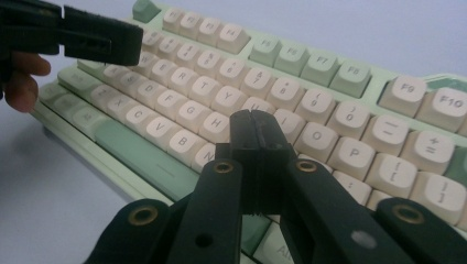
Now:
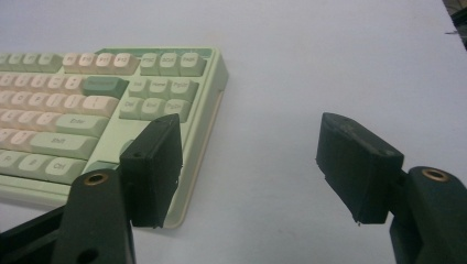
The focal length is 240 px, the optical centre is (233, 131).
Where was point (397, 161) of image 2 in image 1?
on the gripper
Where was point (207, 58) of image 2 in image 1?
out of view
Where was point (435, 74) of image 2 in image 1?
out of view
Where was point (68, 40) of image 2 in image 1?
[301, 20]
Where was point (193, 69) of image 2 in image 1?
out of view
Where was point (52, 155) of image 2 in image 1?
out of view
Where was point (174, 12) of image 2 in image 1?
out of view
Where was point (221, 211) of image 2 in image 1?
out of view
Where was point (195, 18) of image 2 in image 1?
out of view
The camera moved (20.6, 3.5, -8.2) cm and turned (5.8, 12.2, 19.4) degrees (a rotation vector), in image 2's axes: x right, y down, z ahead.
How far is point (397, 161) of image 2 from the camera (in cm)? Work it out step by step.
Same point in image 1: it moves with the camera, so can't triangulate
Depth by eye: about 7.1 cm
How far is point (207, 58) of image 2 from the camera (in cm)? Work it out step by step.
Same point in image 1: out of view, so can't triangulate
Depth by eye: about 20.9 cm
